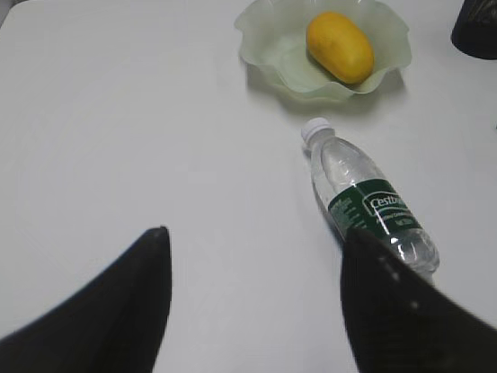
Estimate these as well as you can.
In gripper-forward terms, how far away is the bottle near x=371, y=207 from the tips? About 21.9 cm.
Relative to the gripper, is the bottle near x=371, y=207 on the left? No.
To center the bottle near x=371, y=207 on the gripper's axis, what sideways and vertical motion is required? 10.0 cm right / 10.8 cm down.
